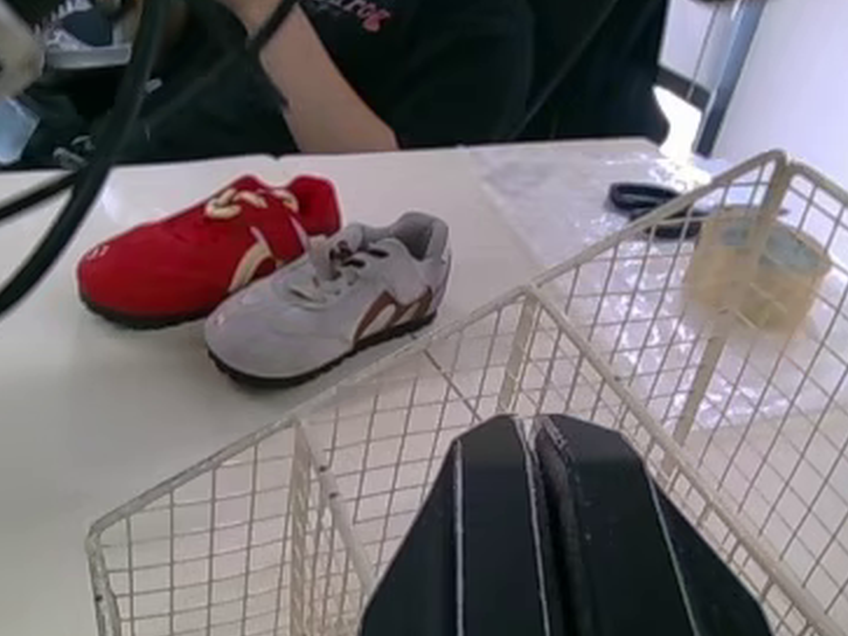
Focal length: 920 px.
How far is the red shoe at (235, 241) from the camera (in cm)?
56.1
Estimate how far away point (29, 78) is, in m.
0.222
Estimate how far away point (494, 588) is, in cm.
6.8
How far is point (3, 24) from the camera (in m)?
0.207
